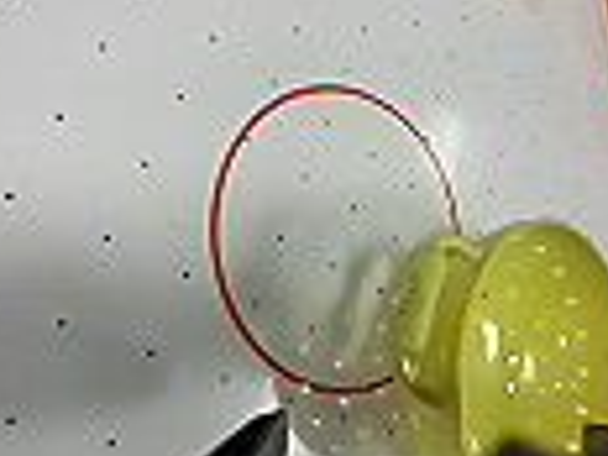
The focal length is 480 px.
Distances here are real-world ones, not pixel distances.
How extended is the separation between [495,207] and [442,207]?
0.04 meters

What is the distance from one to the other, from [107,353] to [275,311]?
0.06m

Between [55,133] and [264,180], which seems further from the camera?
[264,180]

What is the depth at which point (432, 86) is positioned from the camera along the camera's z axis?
0.759 ft

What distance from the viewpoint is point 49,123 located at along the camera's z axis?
5.69 inches

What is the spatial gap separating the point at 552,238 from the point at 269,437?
144mm

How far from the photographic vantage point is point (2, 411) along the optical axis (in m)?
0.13

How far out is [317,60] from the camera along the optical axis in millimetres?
196

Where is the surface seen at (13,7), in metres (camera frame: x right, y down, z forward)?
(-0.080, -0.062, 0.143)

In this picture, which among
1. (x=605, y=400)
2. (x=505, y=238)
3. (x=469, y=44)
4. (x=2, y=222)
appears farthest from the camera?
(x=469, y=44)

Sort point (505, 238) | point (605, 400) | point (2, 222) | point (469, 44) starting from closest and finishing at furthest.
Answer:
point (2, 222) < point (505, 238) < point (605, 400) < point (469, 44)

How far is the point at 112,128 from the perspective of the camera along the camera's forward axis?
6.01 inches

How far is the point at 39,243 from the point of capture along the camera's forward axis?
5.53 inches

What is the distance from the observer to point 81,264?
0.14 metres

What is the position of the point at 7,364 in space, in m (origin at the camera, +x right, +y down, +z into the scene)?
(-0.077, 0.036, 0.134)

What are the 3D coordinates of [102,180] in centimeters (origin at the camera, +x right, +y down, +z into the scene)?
(-6.0, -1.4, 15.0)

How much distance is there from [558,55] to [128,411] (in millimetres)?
317

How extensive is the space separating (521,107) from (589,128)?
0.268 feet

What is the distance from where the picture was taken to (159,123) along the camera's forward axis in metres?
0.16

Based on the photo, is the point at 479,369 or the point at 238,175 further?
the point at 479,369

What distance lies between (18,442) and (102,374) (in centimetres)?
2.4

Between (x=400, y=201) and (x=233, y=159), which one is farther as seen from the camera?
(x=400, y=201)

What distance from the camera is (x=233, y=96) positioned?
174 mm
